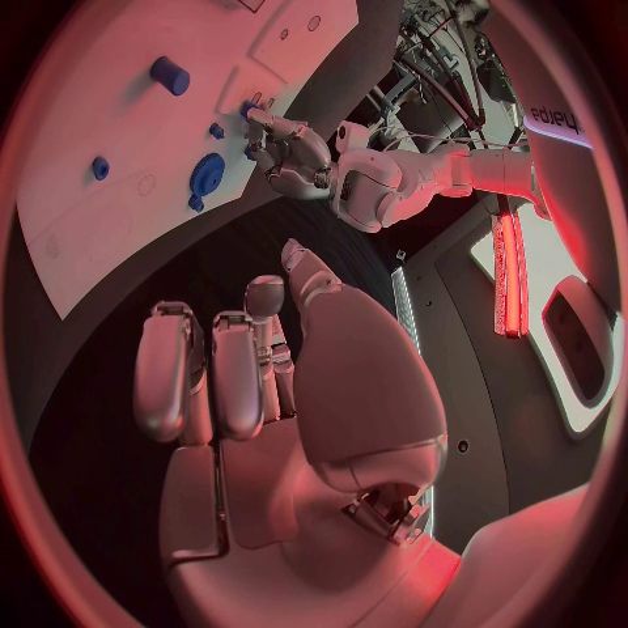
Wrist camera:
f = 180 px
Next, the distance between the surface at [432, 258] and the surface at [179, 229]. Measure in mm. about 2933 millimeters
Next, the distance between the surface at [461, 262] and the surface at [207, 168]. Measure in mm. about 2656 millimeters
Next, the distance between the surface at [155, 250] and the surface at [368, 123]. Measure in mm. about 1876 millimeters
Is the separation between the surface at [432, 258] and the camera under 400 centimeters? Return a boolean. true
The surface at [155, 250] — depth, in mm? about 229 millimeters
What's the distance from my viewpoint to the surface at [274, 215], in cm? about 114.3 centimeters
